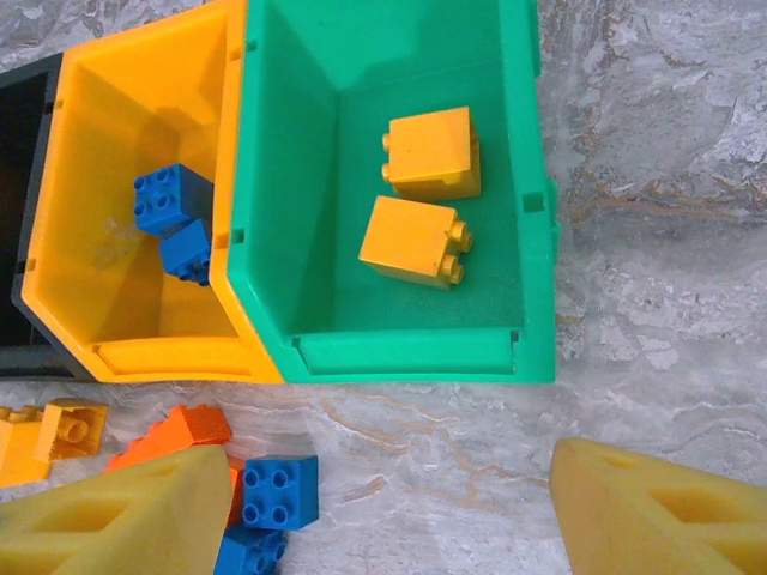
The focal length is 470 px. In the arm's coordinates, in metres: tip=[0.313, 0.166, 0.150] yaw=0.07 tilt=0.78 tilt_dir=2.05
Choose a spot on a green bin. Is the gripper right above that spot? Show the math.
Green bin: pixel (408, 352)
Where the gripper would land: (497, 433)
Offset right in the picture ≈ -0.028 m
Offset up in the picture ≈ 0.034 m
Picture right, in the arm's axes = (cos(yaw), sin(yaw)) = (cos(0.07), sin(0.07)) = (0.998, 0.070)
Picture up, in the arm's axes = (-sin(yaw), cos(yaw)) = (-0.070, 0.998)
Move = offset right × picture right + offset up × picture up = -0.028 × (0.998, 0.070) + 0.034 × (-0.070, 0.998) = (-0.030, 0.032) m
Goal = tip + move = (0.313, 0.166) + (-0.030, 0.032) = (0.283, 0.198) m
Length of the move = √((-0.030)² + 0.032²) = 0.044 m
Lined up (within 0.02 m)? 0.044 ≥ 0.02, so no
